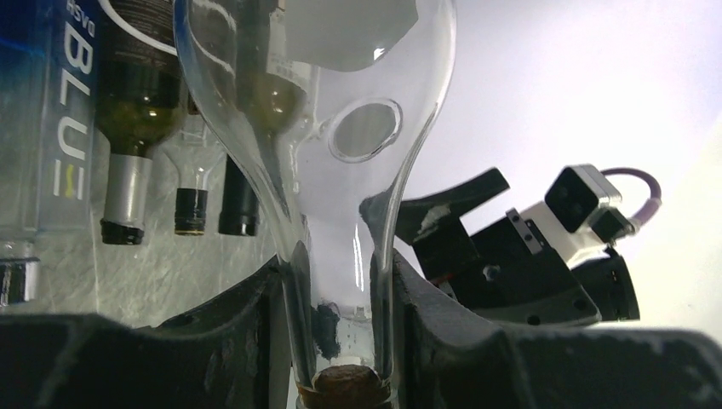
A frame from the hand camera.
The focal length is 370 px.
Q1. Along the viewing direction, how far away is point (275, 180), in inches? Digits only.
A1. 3.9

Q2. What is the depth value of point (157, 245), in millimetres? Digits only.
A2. 386

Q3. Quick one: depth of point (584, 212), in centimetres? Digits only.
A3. 26.9

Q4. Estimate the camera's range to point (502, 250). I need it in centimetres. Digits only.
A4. 30.5

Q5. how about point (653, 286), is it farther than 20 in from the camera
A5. yep

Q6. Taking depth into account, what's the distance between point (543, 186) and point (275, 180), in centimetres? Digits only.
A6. 76.8

